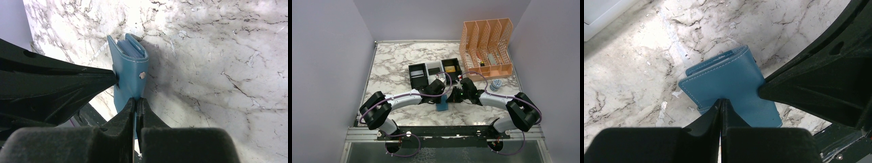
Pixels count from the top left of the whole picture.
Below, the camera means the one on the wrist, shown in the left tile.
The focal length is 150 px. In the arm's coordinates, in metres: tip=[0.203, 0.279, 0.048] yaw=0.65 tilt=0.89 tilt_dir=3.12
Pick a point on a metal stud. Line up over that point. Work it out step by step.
Metal stud: pixel (142, 75)
Where the gripper would land: (160, 89)
Error right in the image ≈ 0.010 m (measured in the arm's xy plane; from this camera angle, the point appears left of the landing spot)
Error up in the image ≈ 0.030 m
Image right, in the arm's axes = (cos(yaw), sin(yaw)) = (cos(0.65), sin(0.65)) = (0.796, 0.605)
Image up, in the arm's axes = (-sin(yaw), cos(yaw)) = (-0.605, 0.796)
Move = error right · image right + error up · image up = 0.010 · (0.796, 0.605) + 0.030 · (-0.605, 0.796) = (-0.010, 0.030) m
Goal = tip + move = (0.203, 0.279) + (-0.010, 0.030) = (0.193, 0.309) m
Length of the move = √((-0.010)² + 0.030²) = 0.032 m
Lined up already (within 0.02 m)? 0.032 ≥ 0.02, so no
